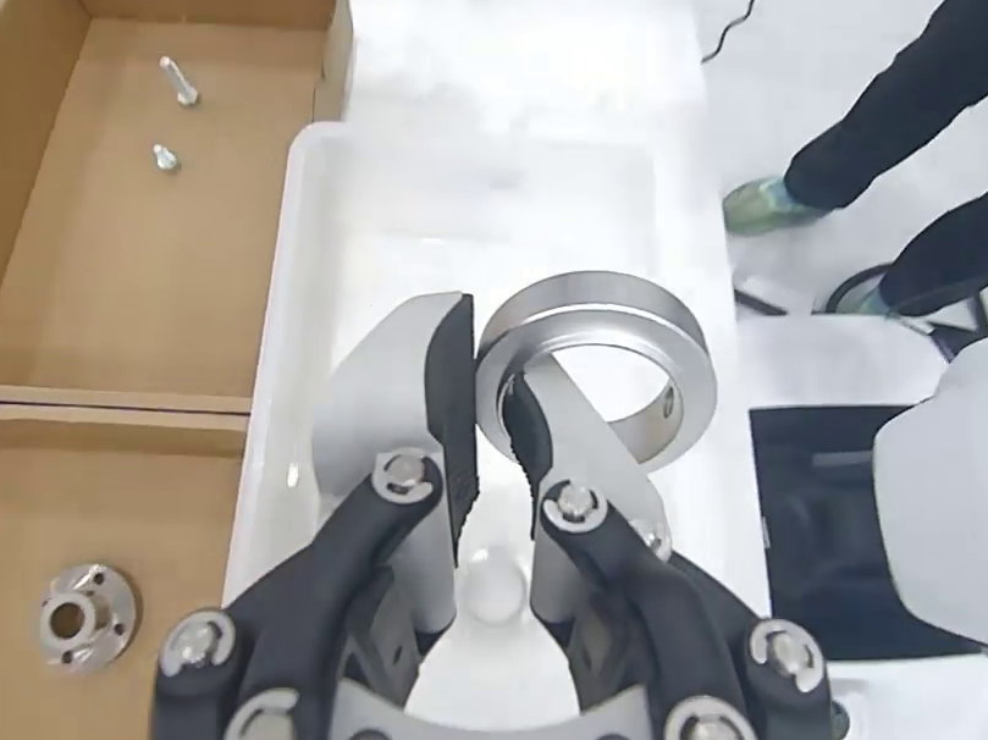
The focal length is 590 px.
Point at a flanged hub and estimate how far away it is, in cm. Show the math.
Pixel: (88, 616)
Edge pixels: (82, 564), (94, 668)
Size in the image = sqrt((94 - 82)^2 + (668 - 564)^2) = 105 px
Actual size: about 5.5 cm
Distance = focal length * actual size / size in the image = 590 * 5.5 / 105 = 30.9 cm
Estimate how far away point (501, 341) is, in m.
0.119
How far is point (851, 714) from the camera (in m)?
0.620
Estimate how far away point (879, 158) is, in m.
1.013
